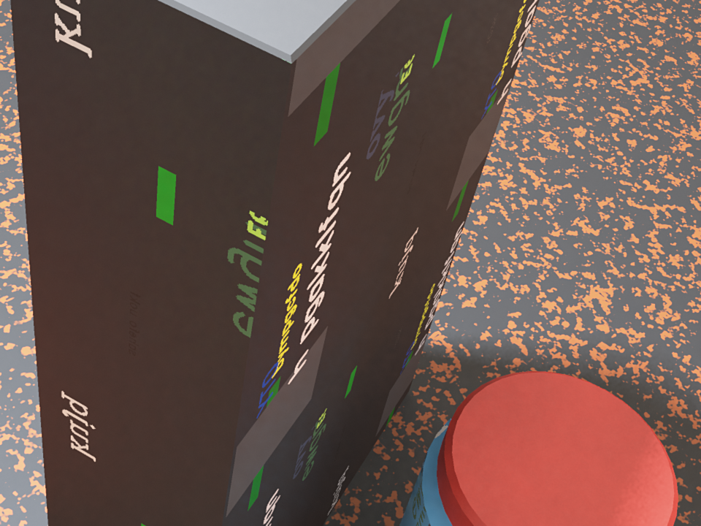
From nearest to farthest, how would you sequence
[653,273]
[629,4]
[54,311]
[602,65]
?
[54,311], [653,273], [602,65], [629,4]

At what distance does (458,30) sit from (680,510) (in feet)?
0.958

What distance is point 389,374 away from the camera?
0.436 m

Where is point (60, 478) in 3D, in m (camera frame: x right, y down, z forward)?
(-0.081, 0.060, 0.324)

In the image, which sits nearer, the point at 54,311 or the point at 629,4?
the point at 54,311

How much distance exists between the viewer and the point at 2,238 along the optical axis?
1.753 ft

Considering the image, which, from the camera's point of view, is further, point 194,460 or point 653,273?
point 653,273

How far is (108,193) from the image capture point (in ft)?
0.755

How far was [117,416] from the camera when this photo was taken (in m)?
0.286

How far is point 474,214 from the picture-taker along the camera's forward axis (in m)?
0.594

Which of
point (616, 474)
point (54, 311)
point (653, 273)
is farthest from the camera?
point (653, 273)

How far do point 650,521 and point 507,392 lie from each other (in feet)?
0.192

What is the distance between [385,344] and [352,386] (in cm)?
2.6

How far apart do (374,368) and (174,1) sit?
0.227 meters

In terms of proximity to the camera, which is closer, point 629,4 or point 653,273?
point 653,273

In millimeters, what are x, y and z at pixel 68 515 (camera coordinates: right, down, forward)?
(-82, 73, 337)

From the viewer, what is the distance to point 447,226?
0.399m

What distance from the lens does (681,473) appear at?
0.506 meters

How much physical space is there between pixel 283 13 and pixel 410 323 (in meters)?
0.243

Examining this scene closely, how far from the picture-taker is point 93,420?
0.293 meters

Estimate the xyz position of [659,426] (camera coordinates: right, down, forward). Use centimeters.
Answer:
(13.9, 7.4, 52.2)

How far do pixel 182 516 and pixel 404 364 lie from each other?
17.1 cm

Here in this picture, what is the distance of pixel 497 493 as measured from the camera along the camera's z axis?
34.3 cm
